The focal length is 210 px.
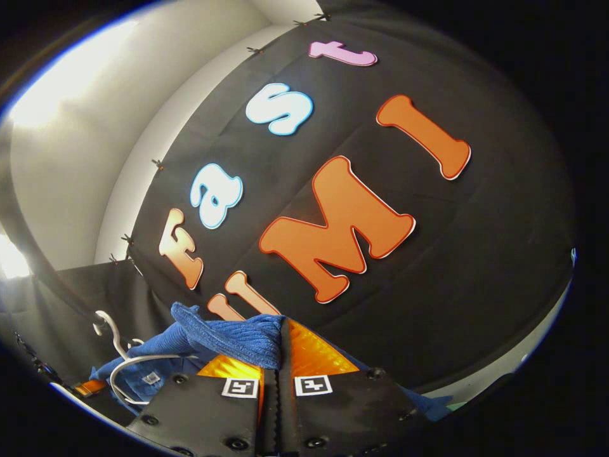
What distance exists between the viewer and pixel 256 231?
2.018 feet

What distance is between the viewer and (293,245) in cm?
58.1

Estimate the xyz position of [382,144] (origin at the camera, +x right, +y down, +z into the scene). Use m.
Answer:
(0.222, -0.259, 0.491)

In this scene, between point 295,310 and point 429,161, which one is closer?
point 429,161

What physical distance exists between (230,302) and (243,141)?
0.64 meters

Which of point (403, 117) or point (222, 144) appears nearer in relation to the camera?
point (403, 117)

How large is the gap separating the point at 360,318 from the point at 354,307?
4.9 centimetres

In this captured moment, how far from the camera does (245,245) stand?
624mm

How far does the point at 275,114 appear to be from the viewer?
585 mm

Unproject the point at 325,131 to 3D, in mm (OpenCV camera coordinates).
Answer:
(71, -322, 539)

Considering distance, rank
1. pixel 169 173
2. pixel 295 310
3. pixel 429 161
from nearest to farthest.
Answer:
pixel 429 161
pixel 295 310
pixel 169 173

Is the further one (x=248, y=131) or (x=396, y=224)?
(x=248, y=131)

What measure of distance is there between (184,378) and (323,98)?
0.73m

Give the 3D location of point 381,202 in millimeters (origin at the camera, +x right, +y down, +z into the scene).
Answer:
(204, -78, 506)

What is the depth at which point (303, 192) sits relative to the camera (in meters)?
0.57

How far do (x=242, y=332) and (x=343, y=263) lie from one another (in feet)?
1.53

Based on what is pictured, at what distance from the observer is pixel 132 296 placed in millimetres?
676

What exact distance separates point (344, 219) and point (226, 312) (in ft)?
1.75

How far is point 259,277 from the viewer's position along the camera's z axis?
610mm

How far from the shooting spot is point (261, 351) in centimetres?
8.4

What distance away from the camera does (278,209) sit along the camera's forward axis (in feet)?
1.95

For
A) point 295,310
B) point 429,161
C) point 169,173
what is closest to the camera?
point 429,161

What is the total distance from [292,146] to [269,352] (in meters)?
0.60
